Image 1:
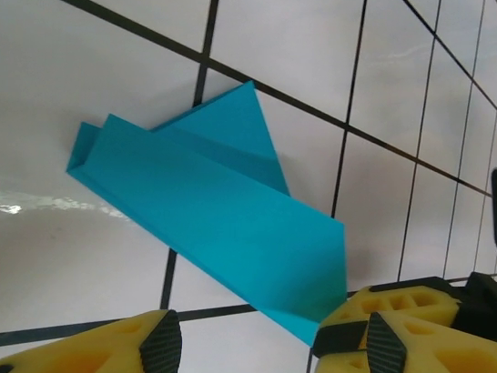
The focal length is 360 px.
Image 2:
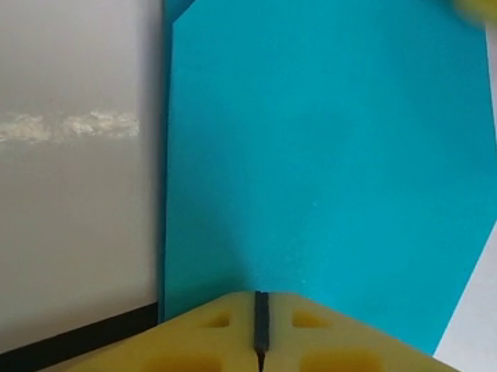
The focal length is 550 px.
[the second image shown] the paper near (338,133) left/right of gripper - right
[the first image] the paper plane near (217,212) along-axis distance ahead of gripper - 44 millimetres
